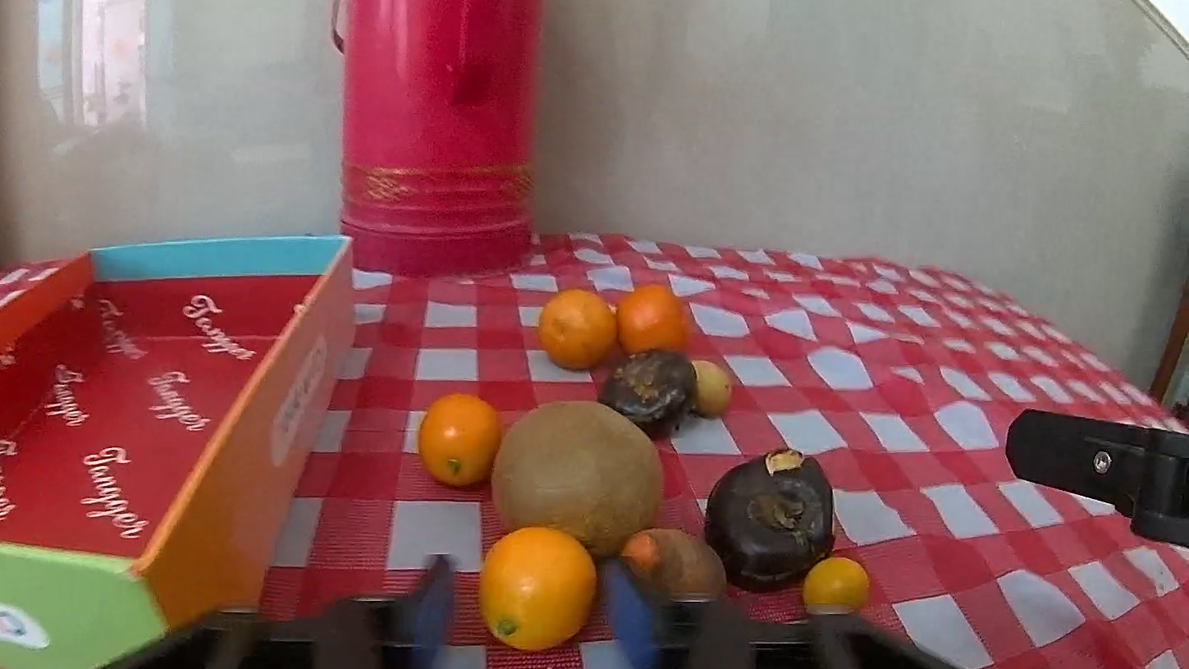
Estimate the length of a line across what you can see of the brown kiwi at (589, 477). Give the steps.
Real span ≈ 4.8 cm
Edges: (498, 450), (663, 499)
Apparent span = √((663 - 498)² + (499 - 450)²) = 172 px
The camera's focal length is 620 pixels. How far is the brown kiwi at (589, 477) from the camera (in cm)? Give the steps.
Distance from the camera = focal length × real span / apparent span = 620 × 4.8 / 172 = 17.3 cm
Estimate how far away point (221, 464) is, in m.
0.125
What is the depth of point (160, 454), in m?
0.200
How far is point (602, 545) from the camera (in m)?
0.158
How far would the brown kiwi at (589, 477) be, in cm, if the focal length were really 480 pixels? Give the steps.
Distance from the camera = focal length × real span / apparent span = 480 × 4.8 / 172 = 13.4 cm
